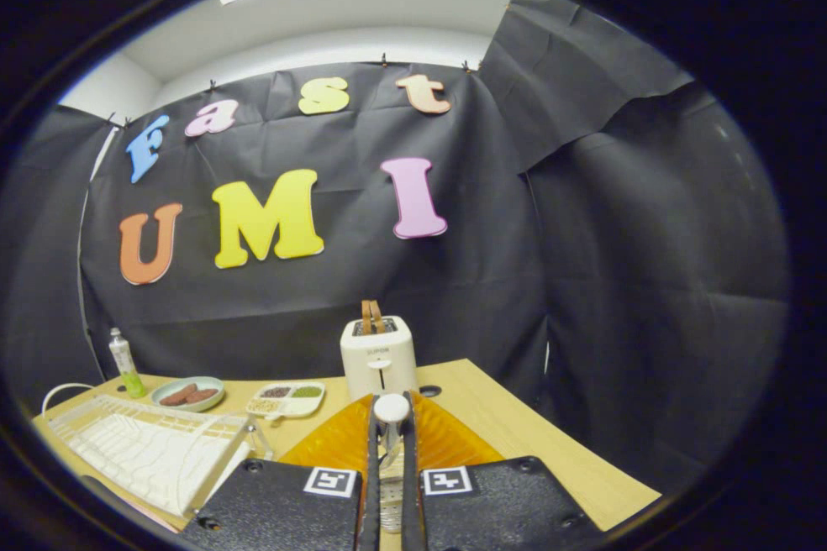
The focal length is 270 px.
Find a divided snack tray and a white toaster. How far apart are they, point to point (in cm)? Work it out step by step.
Divided snack tray: pixel (289, 399), depth ≈ 51.9 cm
White toaster: pixel (375, 353), depth ≈ 41.5 cm
Gap across the image ≈ 25.7 cm
Depth gap = 51.9 − 41.5 = 10.4 cm
Total distance = √(gap across the image² + depth gap²) = √(25.7² + 10.4²) = 27.7 cm
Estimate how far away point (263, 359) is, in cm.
71.0
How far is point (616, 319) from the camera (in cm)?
48.9
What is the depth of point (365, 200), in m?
0.761
